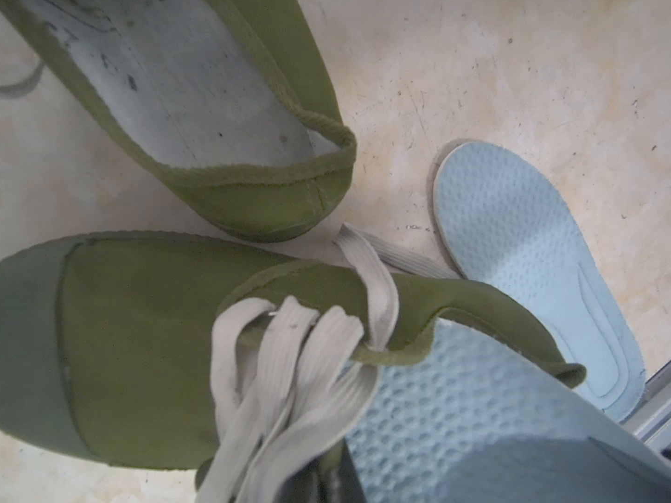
Measured from the camera, the spot at pixel 60,231 sits behind the spot at pixel 268,309 by 1.3 inches.
The spot at pixel 311,444 and the spot at pixel 268,309 sit about 1.5 inches from each other.
The distance from the camera to the spot at pixel 498,56 comes out to 7.8 inches.
By my estimate, the spot at pixel 367,173 is 7.0 inches from the camera.
The direct distance between the spot at pixel 367,173 and the spot at pixel 498,56 works out to 4.2 inches.
The spot at pixel 311,444 lies at roughly 2.9 inches from the camera.
From the lens, the spot at pixel 222,326 is about 3.5 inches away.
